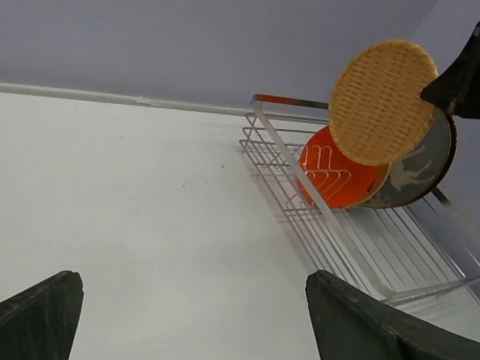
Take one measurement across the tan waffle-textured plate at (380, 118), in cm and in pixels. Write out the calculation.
True span ≈ 17.4 cm
Opposite edges: (377, 165), (387, 41)
Span in pixels = √((387 − 377)² + (165 − 41)²) = 124 px
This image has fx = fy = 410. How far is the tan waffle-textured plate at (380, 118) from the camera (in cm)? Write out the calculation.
Depth = focal length × true span / span in pixels = 410 × 17.4 / 124 = 57.5 cm
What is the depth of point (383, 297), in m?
0.636
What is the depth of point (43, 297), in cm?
11.6
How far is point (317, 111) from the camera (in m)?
0.991
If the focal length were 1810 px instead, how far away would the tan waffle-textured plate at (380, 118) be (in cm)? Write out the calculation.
Depth = focal length × true span / span in pixels = 1810 × 17.4 / 124 = 254.0 cm
